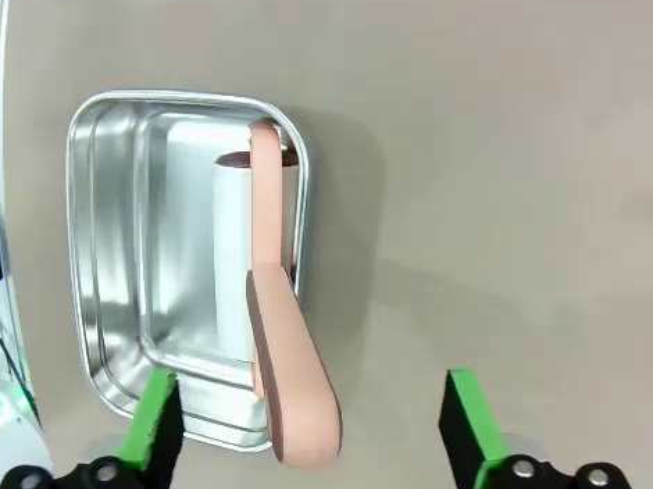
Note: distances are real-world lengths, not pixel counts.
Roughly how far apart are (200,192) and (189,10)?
0.104m

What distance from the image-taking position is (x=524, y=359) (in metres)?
0.265

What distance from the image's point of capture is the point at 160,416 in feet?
0.371

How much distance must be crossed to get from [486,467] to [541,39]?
203 mm

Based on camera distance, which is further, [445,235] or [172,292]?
[172,292]

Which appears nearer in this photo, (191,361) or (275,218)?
(275,218)

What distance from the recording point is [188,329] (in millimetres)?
310

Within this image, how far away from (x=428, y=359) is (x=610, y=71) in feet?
0.605

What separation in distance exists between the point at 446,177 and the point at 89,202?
0.186 meters

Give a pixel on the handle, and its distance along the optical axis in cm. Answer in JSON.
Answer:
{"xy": [291, 388], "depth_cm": 12.9}

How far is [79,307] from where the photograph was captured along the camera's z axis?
0.833 ft

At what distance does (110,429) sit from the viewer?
1.172 feet

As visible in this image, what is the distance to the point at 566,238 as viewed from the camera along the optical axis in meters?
0.242

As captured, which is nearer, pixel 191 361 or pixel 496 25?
pixel 496 25

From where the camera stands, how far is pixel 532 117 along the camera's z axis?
0.229 meters

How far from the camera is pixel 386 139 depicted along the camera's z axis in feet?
0.819

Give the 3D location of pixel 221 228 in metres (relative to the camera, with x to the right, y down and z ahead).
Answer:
(-0.050, -0.008, 0.235)

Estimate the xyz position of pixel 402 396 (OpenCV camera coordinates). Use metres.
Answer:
(0.045, 0.090, 0.289)
